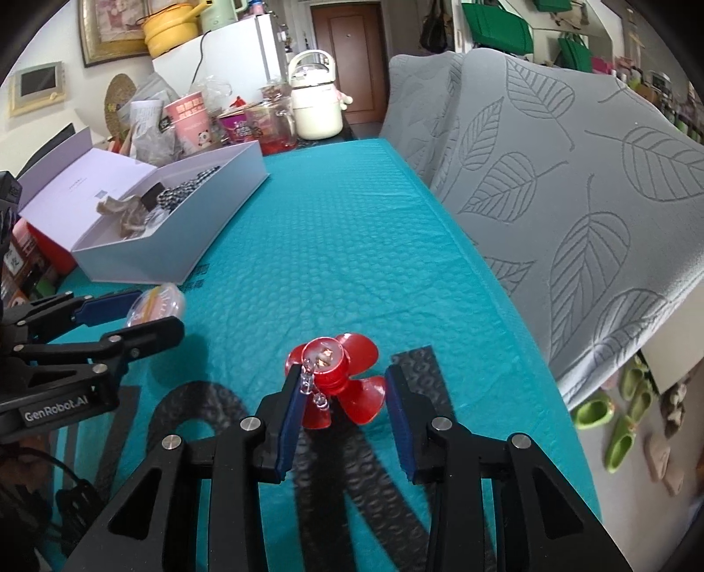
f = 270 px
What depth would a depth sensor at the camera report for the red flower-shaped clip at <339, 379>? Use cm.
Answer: 10.5cm or so.
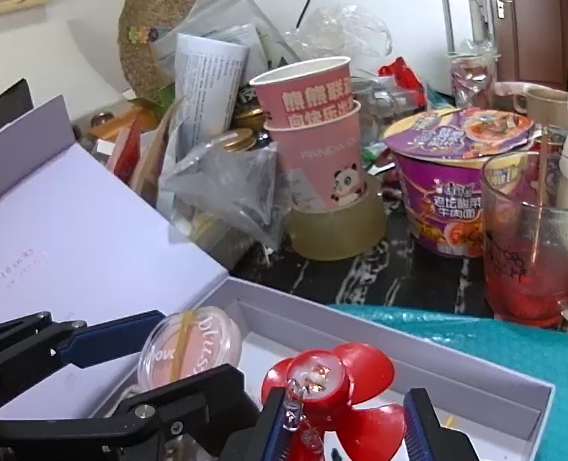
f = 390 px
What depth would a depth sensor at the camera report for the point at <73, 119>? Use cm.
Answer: 46.9cm or so.
